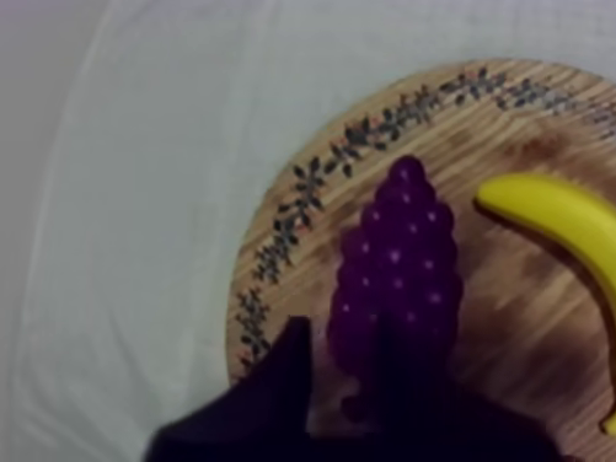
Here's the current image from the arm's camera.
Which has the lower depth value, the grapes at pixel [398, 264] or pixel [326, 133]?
grapes at pixel [398, 264]
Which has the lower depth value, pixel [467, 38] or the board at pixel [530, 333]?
board at pixel [530, 333]
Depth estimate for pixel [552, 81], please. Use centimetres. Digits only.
24
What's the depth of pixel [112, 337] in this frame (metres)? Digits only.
0.35
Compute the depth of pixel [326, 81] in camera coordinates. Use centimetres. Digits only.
30
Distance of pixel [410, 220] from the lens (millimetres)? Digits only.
226
